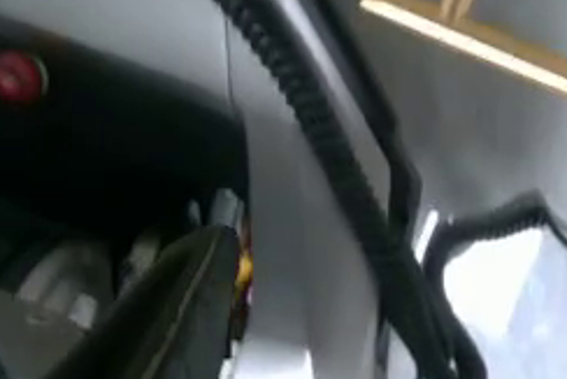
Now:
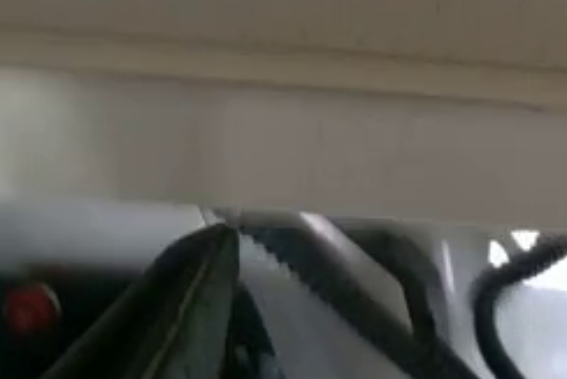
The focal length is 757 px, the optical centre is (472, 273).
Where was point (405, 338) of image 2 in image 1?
[378, 221]
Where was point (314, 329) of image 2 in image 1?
[296, 182]
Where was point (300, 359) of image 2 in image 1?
[272, 209]
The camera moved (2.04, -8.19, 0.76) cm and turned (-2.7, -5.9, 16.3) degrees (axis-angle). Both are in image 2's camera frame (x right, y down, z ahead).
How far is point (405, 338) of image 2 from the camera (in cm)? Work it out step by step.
Same point in image 1: (378, 221)
Lens distortion: small
With the camera's turn undone = (378, 221) rotated by (2.7, 5.9, -16.3) degrees = (439, 203)
Disparity in y = 203 − 338 = -135 px
Pixels from centre = 203 − 273 = -70 px
Depth = (focal length × move down − pixels from centre × move ahead) / disparity = (757 × (-8.19) − (-70) × 0.76) / (-135) = (-6199.83 − (-53.2)) / (-135) = -6146.63 / (-135) = 45.5 cm
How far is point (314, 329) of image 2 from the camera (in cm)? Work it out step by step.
Same point in image 1: (296, 182)
Lens distortion: small
With the camera's turn undone = (296, 182) rotated by (2.7, 5.9, -16.3) degrees = (352, 190)
Disparity in y = 190 − 329 = -139 px
Pixels from centre = 190 − 273 = -83 px
Depth = (focal length × move down − pixels from centre × move ahead) / disparity = (757 × (-8.19) − (-83) × 0.76) / (-139) = (-6199.83 − (-63.08)) / (-139) = -6136.75 / (-139) = 44.1 cm
